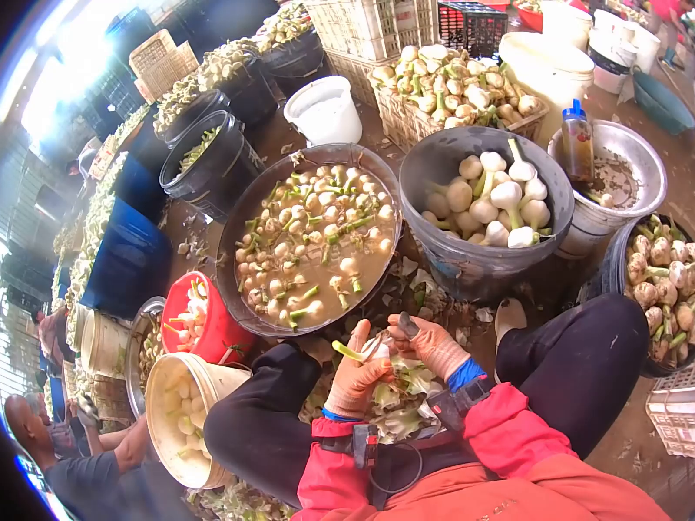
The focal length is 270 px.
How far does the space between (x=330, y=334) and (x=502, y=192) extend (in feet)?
1.908

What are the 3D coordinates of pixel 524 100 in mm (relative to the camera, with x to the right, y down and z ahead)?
(451, -440, 507)

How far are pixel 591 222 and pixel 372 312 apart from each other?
0.623 metres

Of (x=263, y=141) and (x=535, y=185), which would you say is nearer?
(x=535, y=185)

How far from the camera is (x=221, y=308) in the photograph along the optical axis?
27.94 inches

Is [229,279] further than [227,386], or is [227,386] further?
[229,279]

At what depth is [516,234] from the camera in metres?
0.423

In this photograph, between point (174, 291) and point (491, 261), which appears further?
point (174, 291)

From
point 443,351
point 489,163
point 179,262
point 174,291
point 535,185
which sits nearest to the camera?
point 443,351

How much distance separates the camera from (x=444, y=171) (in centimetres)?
55.8

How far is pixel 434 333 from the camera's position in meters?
0.392

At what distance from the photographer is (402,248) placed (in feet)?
2.486

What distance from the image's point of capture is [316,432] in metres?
0.337

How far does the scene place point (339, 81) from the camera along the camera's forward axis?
883mm

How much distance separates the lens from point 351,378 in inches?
14.27

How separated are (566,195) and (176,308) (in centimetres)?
112.4

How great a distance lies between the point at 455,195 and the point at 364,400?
16.34 inches

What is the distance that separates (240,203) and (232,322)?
1.335 ft

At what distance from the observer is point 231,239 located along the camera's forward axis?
2.878ft

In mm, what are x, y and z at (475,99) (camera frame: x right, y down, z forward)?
(305, -415, 536)

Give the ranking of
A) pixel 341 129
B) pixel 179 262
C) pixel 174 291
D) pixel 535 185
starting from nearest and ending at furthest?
pixel 535 185 → pixel 174 291 → pixel 341 129 → pixel 179 262

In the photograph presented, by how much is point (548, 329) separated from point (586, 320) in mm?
91

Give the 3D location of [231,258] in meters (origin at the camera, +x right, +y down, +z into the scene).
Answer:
(-0.393, -0.008, 0.854)
